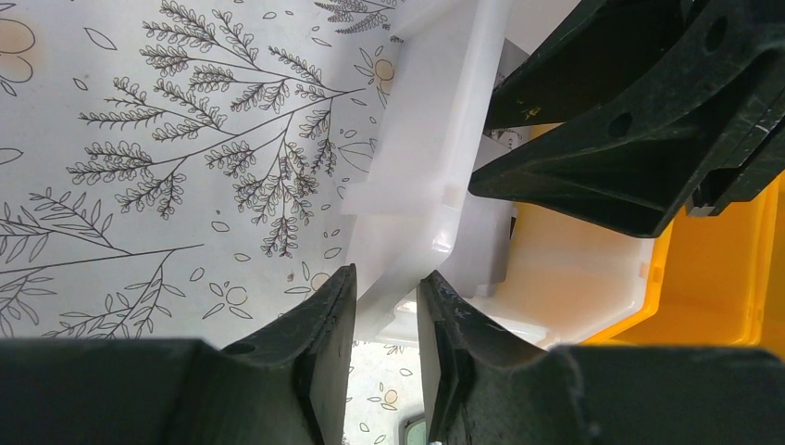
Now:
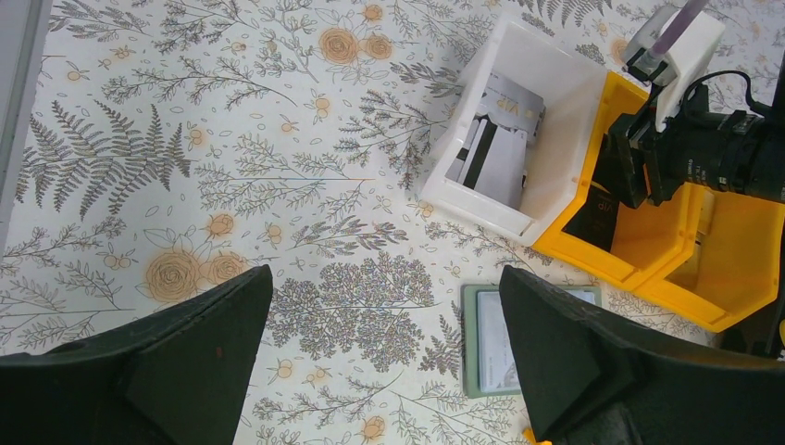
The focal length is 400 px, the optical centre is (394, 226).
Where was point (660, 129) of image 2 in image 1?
moved
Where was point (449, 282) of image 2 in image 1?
[379, 423]
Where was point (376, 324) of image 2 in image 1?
out of view
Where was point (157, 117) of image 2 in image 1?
out of view
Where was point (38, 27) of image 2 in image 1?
out of view
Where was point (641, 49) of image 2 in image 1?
moved
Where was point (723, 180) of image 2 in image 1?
moved
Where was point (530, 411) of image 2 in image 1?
on the gripper
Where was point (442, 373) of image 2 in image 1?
out of view
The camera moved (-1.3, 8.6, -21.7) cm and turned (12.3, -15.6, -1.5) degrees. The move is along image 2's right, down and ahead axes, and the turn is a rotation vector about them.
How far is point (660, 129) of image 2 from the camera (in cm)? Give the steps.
Same point in image 1: it moved, so can't triangulate
Depth ≈ 30.7 cm
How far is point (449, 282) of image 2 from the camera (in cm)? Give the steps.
Same point in image 1: (379, 423)
Lens distortion: small
Without the rotation = (379, 423) rotated by (-12.3, 15.6, 1.5) degrees = (489, 554)
Disparity in y = 554 − 282 = 272 px
Pixels from centre = 554 − 226 = 328 px
Depth = (focal length × move down − pixels from centre × move ahead) ÷ disparity = (400 × 8.6 − 328 × (-21.7)) ÷ 272 = (3440 − (-7117.6)) ÷ 272 = 10557.6 ÷ 272 = 38.8 cm
